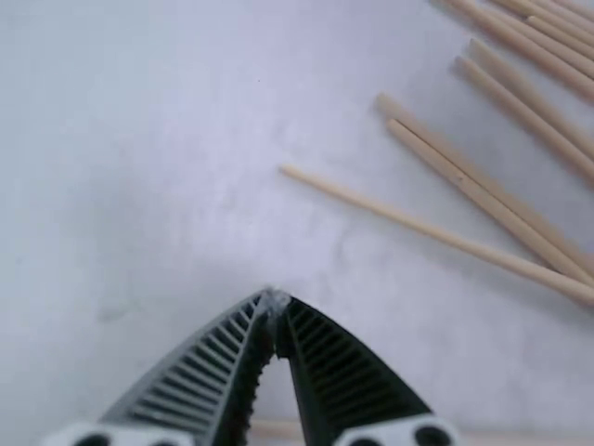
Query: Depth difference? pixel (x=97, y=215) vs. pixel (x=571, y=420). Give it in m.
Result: 0.053
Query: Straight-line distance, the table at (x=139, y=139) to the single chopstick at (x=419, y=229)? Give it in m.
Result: 0.130
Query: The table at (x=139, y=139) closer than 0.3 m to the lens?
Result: yes
